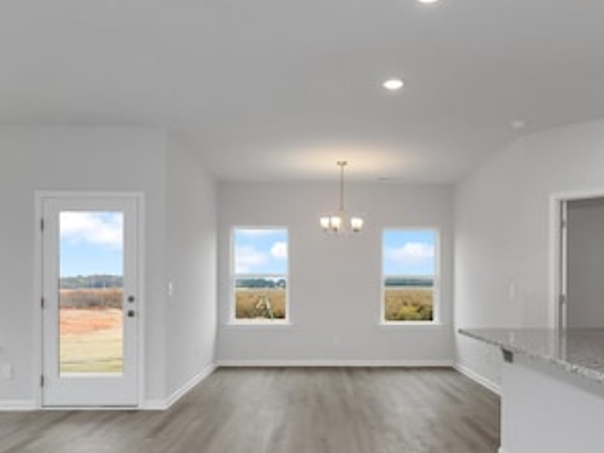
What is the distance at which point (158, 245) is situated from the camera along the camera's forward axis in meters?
5.81

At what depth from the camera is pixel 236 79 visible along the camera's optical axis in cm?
445

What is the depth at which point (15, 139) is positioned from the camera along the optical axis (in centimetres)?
594

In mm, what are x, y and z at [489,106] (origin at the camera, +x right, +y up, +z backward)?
(1630, 1015, -4980)

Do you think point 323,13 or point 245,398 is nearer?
point 323,13

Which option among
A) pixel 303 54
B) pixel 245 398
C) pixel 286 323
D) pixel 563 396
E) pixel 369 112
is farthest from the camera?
pixel 286 323

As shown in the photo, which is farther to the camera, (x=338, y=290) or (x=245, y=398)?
(x=338, y=290)

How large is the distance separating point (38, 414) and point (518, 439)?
4.42 metres

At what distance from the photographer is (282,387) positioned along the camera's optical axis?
686cm

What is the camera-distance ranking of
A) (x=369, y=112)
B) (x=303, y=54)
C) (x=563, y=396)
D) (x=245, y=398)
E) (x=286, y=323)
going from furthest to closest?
(x=286, y=323)
(x=245, y=398)
(x=369, y=112)
(x=303, y=54)
(x=563, y=396)

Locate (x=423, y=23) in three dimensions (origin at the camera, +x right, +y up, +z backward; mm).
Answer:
(721, 1168, -3453)

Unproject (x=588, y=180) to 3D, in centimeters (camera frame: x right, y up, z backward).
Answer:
(277, 42, -541)

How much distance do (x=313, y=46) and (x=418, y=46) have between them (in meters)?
0.68

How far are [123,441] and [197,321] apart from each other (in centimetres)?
282

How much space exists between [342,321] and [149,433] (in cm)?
422

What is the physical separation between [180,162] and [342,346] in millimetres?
3762

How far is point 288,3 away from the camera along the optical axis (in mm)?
3255

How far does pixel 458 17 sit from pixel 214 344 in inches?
246

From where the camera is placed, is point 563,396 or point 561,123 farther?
point 561,123

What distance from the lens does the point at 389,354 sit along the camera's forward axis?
8498mm

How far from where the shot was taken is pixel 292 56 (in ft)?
13.1

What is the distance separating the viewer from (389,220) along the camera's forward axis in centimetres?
871

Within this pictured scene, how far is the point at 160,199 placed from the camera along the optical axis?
5.85 meters
